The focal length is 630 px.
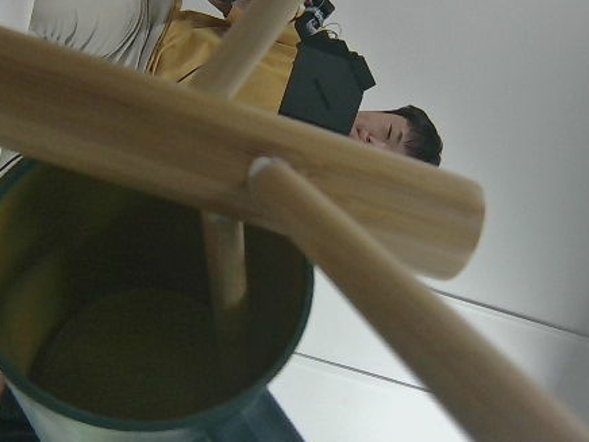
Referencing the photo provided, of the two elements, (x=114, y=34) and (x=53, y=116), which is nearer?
(x=53, y=116)

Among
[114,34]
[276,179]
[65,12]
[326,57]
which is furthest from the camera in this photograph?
[114,34]

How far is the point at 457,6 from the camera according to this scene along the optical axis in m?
2.237

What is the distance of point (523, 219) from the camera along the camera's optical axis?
2505 mm

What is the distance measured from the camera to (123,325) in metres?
0.189

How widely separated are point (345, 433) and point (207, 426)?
2746mm

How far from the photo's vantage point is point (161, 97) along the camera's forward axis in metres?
0.122

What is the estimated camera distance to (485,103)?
235.3cm

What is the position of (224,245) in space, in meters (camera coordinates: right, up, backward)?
(-0.016, -0.006, -0.143)

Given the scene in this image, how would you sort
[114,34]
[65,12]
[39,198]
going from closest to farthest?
[39,198]
[65,12]
[114,34]

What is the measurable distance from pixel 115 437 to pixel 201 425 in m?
0.016

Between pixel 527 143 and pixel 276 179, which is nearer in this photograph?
pixel 276 179

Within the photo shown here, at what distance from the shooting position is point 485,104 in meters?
2.355

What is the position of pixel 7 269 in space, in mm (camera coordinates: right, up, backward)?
(-70, -12, -149)

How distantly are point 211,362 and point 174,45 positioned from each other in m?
1.335

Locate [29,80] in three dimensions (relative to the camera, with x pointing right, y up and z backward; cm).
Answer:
(-5.1, 2.7, -11.6)

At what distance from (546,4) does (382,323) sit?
247.5cm

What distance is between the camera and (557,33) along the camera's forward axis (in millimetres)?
2294

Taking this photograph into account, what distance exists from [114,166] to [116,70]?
0.019 metres

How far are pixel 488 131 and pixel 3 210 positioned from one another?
240.4 centimetres

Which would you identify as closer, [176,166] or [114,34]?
[176,166]

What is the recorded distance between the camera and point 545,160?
2.439 metres

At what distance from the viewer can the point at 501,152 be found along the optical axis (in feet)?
7.923
